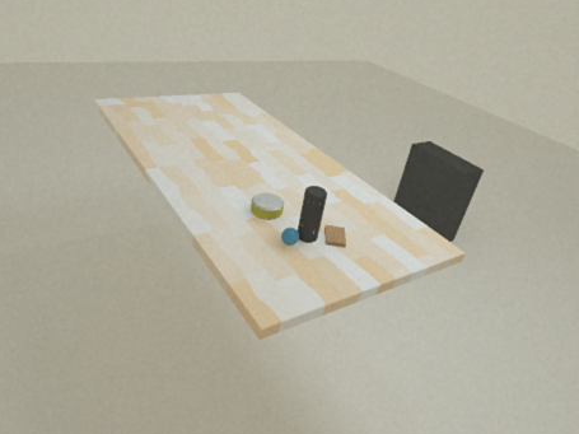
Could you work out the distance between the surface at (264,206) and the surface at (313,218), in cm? 15.0
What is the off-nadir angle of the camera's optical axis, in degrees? 58
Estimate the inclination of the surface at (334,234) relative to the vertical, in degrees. 89
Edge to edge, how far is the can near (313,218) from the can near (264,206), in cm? 7.2
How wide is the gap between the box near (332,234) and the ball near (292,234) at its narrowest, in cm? 6.8
